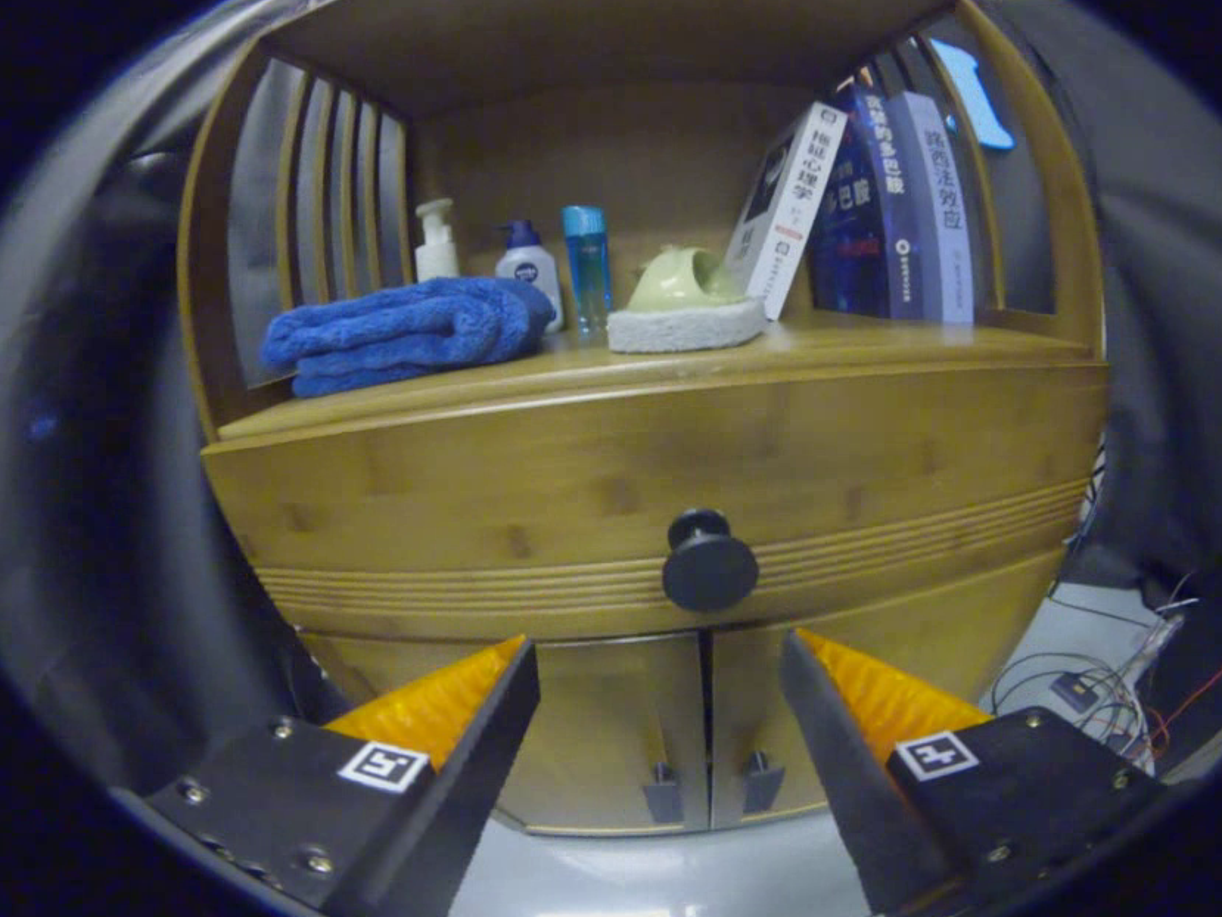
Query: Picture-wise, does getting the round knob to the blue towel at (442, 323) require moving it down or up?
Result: up
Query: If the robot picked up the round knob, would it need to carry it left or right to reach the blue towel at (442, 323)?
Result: left
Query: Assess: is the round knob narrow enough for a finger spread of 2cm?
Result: no
